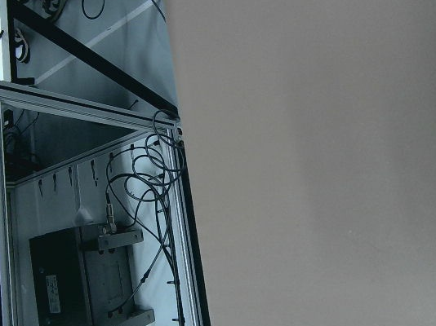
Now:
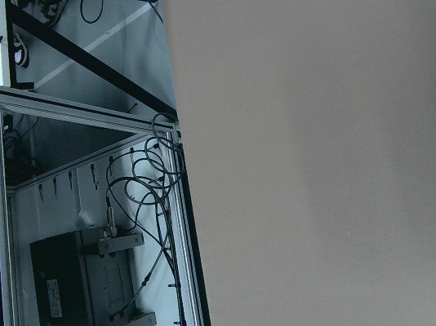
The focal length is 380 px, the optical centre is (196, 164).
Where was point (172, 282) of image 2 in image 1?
[171, 279]
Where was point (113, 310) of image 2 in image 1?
[111, 307]
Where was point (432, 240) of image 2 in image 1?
[433, 239]
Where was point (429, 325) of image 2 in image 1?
[429, 325]
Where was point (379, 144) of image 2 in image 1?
[381, 143]
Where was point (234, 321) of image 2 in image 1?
[233, 319]
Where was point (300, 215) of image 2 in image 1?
[301, 213]
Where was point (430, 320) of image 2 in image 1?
[430, 320]
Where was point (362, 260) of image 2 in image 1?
[362, 259]
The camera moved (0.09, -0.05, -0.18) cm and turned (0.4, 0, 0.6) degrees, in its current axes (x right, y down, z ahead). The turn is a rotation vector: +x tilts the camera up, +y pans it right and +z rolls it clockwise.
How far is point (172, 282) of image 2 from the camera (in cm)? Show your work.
In image 1: (171, 279)
Lens distortion: small
Without the rotation = (171, 279) rotated by (-0.4, 0, -0.6) degrees = (172, 282)
Disparity in x = 172 - 172 = 0 px, too small to triangulate
Depth ≈ 127.6 cm
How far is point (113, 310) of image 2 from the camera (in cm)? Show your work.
In image 1: (111, 307)
Lens distortion: small
Without the rotation = (111, 307) rotated by (-0.4, 0, -0.6) degrees = (112, 311)
Disparity in x = 112 - 113 = -1 px, too small to triangulate
Depth ≈ 127.7 cm
